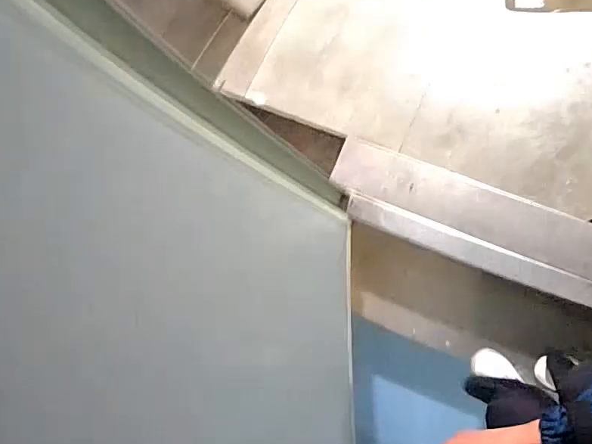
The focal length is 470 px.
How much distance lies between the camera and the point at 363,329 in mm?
1383

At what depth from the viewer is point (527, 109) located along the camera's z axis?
1.095m

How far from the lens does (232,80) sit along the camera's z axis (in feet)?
4.946

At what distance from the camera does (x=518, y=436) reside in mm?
347

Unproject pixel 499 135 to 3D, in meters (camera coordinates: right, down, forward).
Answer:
(0.528, -0.227, 1.121)

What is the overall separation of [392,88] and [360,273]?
541mm

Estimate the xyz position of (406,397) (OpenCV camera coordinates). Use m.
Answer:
(0.310, 0.553, 1.359)

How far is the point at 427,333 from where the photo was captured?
127.8 centimetres

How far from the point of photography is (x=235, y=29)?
171.1 centimetres

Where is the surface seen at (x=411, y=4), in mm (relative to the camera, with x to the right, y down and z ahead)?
(321, -662, 1278)

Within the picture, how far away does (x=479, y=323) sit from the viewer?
3.970 feet

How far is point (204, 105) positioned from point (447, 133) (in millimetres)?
708

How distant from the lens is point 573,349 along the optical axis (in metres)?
1.088

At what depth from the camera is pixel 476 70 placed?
116.2 cm
